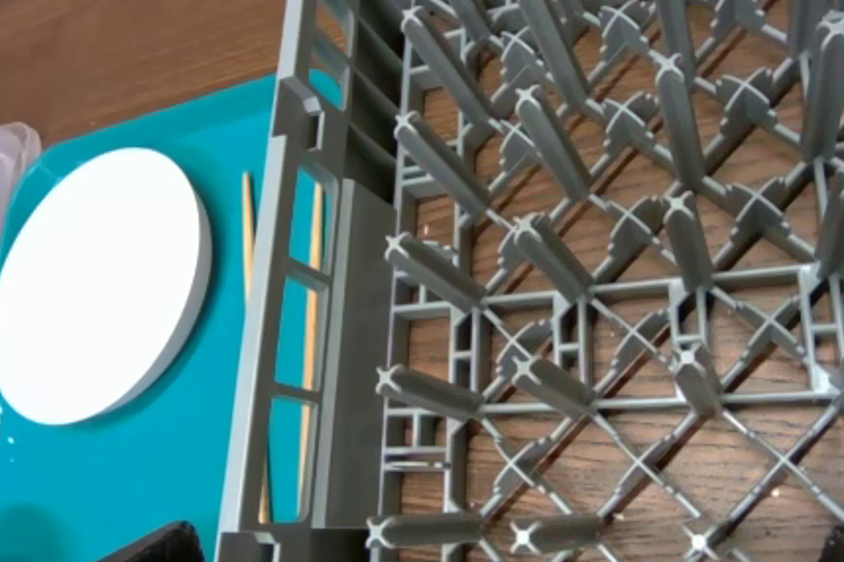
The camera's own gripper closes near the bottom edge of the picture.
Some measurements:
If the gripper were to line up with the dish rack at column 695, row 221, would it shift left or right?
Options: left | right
right

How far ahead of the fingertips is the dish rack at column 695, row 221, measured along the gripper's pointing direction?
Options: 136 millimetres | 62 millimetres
136 millimetres

